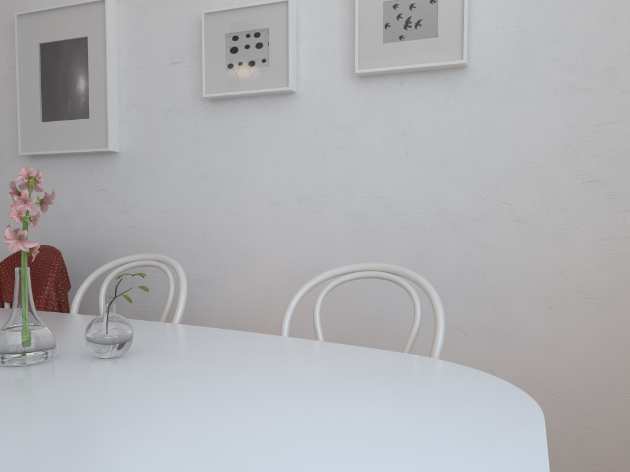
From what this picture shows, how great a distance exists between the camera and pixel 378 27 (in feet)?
5.06

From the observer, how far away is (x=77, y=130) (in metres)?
1.95

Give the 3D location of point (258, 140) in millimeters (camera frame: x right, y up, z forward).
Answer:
(-180, 336, 1744)

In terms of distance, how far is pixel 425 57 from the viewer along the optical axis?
4.92ft

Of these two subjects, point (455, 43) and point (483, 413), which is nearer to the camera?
point (483, 413)

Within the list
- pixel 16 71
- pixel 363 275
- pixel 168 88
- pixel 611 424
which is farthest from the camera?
pixel 16 71

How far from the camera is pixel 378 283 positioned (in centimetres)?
163

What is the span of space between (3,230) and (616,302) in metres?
2.16

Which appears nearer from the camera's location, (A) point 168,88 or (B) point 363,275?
(B) point 363,275

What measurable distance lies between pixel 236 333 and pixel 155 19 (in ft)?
4.02

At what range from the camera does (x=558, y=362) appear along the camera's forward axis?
1461mm

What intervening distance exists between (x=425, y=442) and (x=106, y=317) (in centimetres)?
62

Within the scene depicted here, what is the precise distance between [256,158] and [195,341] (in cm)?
79

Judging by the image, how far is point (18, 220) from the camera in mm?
926

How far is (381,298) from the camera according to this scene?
1627mm

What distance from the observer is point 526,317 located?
1.48 meters

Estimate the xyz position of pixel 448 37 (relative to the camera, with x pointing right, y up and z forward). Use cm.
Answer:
(36, 56, 148)

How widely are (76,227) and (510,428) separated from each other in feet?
5.88

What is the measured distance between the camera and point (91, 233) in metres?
2.01

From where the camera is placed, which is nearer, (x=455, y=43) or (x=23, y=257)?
(x=23, y=257)

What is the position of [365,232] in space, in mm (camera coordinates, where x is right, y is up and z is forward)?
(150, 39, 1635)

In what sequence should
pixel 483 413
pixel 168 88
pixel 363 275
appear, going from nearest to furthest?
pixel 483 413
pixel 363 275
pixel 168 88

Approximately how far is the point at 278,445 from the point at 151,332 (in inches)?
26.3
